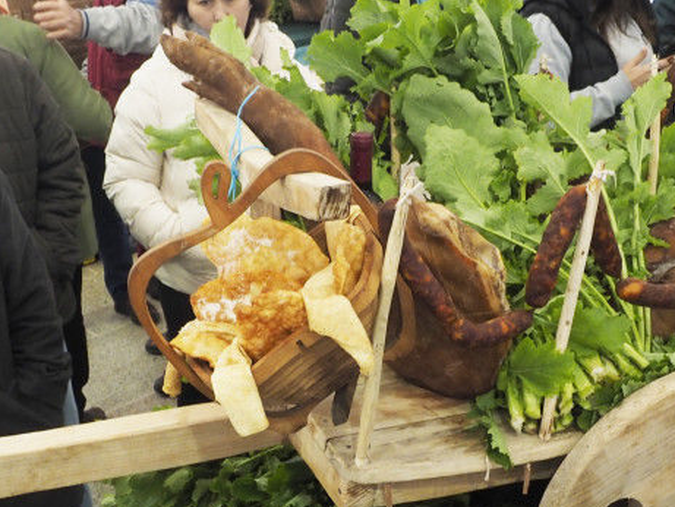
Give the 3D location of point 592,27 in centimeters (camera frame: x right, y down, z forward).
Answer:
(86, -75, 327)

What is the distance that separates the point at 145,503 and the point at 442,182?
952mm

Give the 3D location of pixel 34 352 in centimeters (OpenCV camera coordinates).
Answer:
(-85, 28, 257)

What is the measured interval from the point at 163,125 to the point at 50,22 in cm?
82

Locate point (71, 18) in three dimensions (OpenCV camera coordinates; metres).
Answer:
(-1.02, -0.89, 3.66)

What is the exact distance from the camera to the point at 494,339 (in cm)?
139

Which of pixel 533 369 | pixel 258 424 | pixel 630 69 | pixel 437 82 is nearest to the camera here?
pixel 258 424

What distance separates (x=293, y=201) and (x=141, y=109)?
1.99 m

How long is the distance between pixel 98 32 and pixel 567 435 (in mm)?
2940

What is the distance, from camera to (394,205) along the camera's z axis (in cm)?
140

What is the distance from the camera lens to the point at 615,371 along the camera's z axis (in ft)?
5.08

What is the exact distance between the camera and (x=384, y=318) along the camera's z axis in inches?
51.2

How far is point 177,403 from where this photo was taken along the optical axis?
4037 millimetres

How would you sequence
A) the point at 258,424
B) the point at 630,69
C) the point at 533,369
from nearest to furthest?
the point at 258,424 → the point at 533,369 → the point at 630,69

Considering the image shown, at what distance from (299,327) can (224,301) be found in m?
0.11

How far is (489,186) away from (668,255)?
380mm

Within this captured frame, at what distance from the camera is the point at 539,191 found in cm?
171

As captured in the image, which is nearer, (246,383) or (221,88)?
(246,383)

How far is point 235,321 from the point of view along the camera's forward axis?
51.1 inches

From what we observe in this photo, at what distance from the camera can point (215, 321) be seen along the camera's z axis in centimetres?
131

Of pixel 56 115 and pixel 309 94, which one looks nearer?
pixel 309 94

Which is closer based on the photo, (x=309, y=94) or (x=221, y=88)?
(x=221, y=88)

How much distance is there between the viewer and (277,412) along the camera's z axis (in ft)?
4.38
